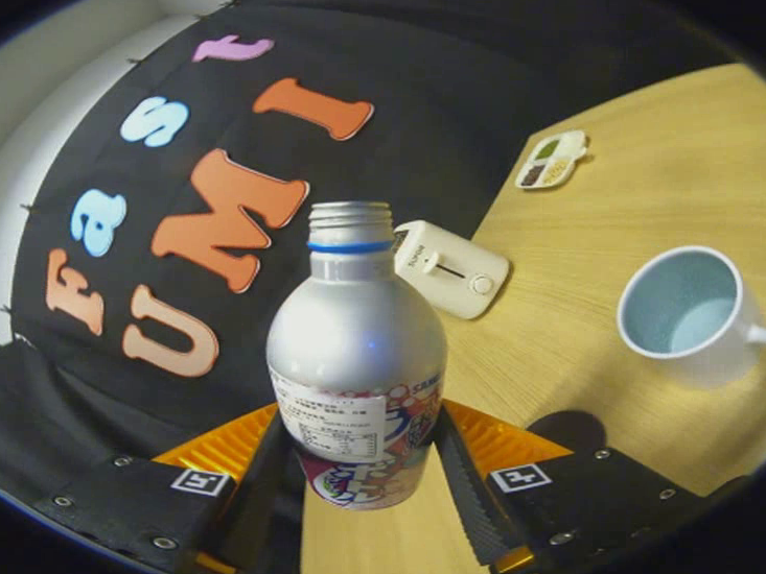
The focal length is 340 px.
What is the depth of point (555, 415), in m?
0.24
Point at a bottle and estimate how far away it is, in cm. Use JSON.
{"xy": [357, 347], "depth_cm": 9.4}
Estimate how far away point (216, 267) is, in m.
0.80
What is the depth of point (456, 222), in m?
0.74
